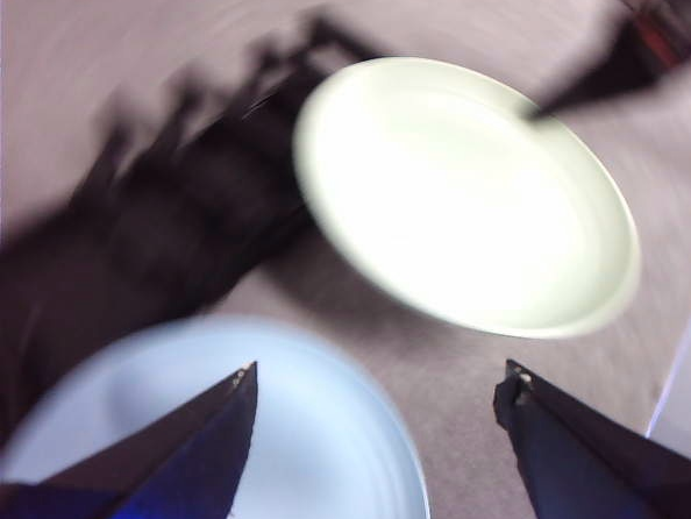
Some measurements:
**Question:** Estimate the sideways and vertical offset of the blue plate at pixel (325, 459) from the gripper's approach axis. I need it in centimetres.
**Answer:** 3.1 centimetres left and 13.0 centimetres down

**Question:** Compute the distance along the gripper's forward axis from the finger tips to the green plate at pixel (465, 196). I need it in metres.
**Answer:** About 0.224 metres

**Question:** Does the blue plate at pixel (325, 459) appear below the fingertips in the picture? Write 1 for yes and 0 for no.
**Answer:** 1

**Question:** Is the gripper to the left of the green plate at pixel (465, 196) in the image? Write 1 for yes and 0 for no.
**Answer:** 1

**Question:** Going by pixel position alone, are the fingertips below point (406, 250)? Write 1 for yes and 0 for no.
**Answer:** 1

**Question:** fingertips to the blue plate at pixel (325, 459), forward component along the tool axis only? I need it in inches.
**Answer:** About 5.0 inches

